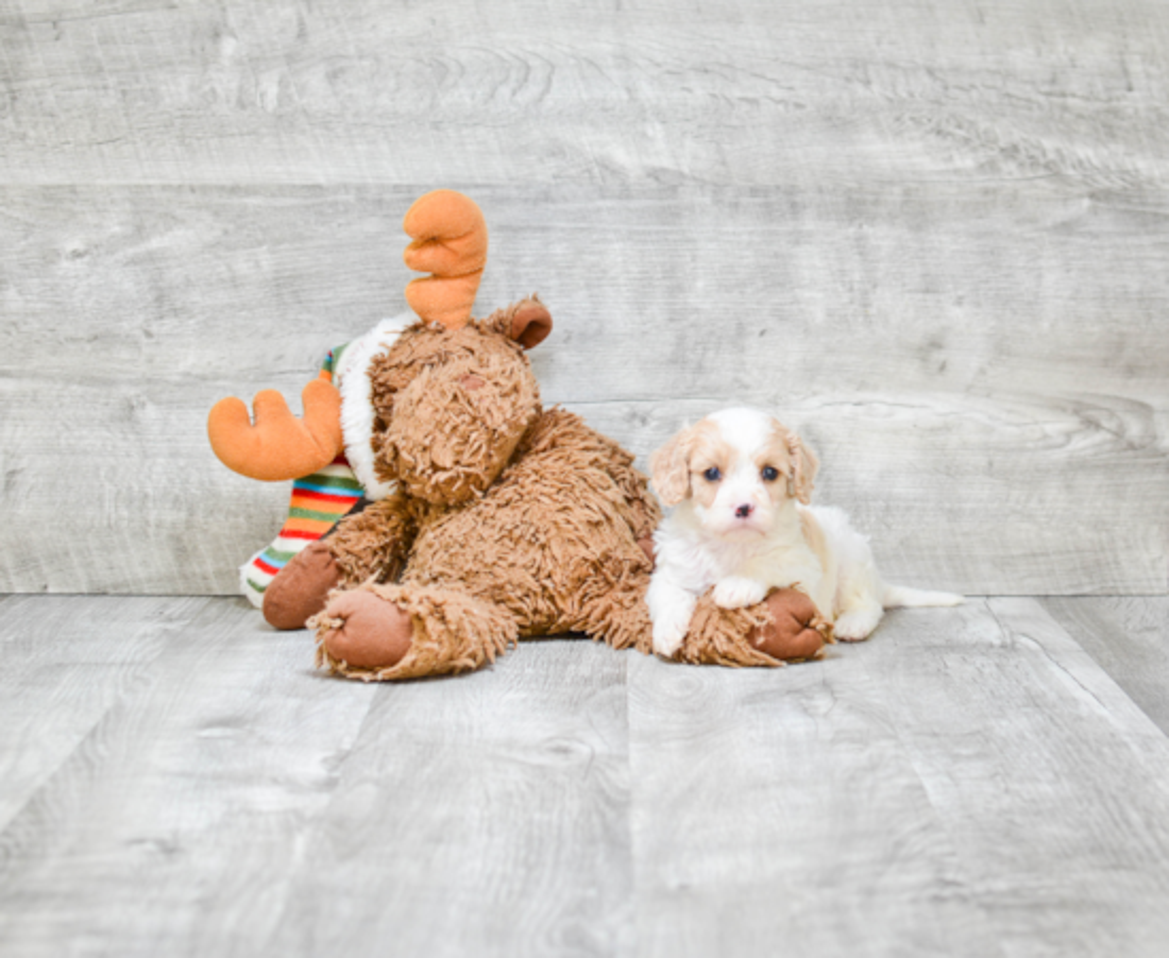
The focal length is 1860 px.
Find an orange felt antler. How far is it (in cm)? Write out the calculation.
Pixel: (445, 255)
Opposite edges: (445, 190), (445, 326)
Size in the image = 326 - 190 = 136 px
True size ~ 10.5 cm
Depth = focal length * true size / size in the image = 1860 * 10.5 / 136 = 143.6 cm
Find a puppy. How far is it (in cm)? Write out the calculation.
Pixel: (757, 532)
Opposite edges: (651, 468), (957, 604)
Size in the image = sqrt((957 - 651)**2 + (604 - 468)**2) = 335 px
True size ~ 24.6 cm
Depth = focal length * true size / size in the image = 1860 * 24.6 / 335 = 136.6 cm
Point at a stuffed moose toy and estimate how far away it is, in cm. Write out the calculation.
Pixel: (460, 495)
Opposite edges: (260, 394), (808, 657)
Size in the image = sqrt((808 - 260)**2 + (657 - 394)**2) = 608 px
True size ~ 46.7 cm
Depth = focal length * true size / size in the image = 1860 * 46.7 / 608 = 142.9 cm
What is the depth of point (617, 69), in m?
1.526
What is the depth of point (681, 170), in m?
1.536
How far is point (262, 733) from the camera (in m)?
1.254
